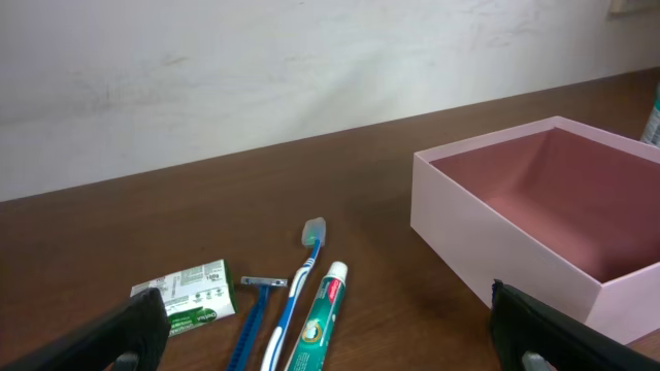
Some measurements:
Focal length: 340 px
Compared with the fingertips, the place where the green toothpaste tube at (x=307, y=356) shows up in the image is lower.
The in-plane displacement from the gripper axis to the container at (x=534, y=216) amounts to 23 centimetres right and 12 centimetres down.
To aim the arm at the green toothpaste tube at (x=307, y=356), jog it 2 centimetres left and 15 centimetres down.
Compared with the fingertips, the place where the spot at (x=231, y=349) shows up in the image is lower.
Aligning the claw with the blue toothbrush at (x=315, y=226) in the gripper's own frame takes 2 centimetres left and 14 centimetres down.
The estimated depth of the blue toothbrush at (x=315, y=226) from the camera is 38 centimetres.
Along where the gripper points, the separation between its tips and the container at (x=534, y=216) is 25 centimetres.
